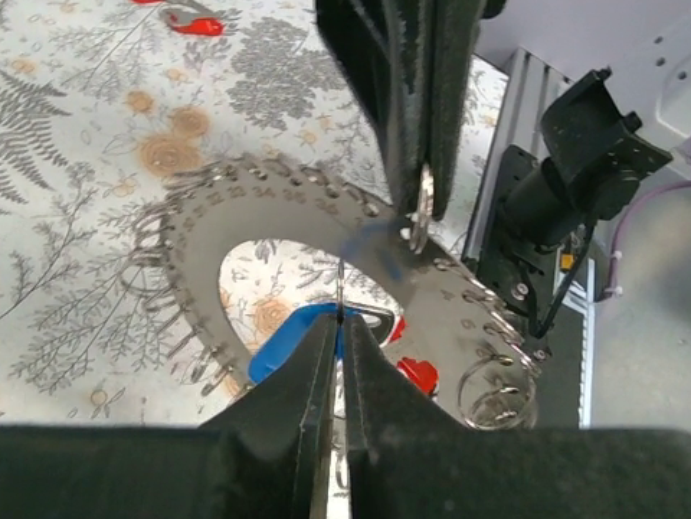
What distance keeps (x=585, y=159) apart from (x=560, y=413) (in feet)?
0.617

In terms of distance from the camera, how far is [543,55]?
713 mm

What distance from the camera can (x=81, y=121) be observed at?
1.278 ft

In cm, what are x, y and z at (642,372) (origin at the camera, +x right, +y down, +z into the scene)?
(25.7, 9.8, 47.9)

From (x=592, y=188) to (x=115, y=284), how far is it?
33.7 cm

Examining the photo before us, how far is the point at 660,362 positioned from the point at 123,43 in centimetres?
53.3

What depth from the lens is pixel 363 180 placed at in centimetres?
47.2

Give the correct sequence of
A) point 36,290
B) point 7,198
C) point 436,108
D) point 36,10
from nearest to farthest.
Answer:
point 436,108, point 36,290, point 7,198, point 36,10

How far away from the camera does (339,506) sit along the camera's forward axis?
32.1 centimetres

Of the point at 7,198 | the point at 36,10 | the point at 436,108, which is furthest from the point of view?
the point at 36,10

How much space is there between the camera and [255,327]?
35.9 centimetres

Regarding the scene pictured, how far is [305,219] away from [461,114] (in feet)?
0.163

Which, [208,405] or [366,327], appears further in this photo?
[208,405]

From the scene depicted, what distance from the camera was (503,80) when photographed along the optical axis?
0.655 meters

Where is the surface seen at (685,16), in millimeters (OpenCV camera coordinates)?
(223, -159, 359)

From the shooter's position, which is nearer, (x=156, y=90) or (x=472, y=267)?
(x=156, y=90)

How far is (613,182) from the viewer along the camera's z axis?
1.303 ft

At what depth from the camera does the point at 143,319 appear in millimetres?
333

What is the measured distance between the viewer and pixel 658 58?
367mm

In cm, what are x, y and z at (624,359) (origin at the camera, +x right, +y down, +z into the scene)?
(23.9, 8.6, 47.7)

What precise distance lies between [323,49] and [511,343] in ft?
1.509

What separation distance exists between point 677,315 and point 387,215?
519 mm

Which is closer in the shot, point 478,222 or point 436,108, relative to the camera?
point 436,108
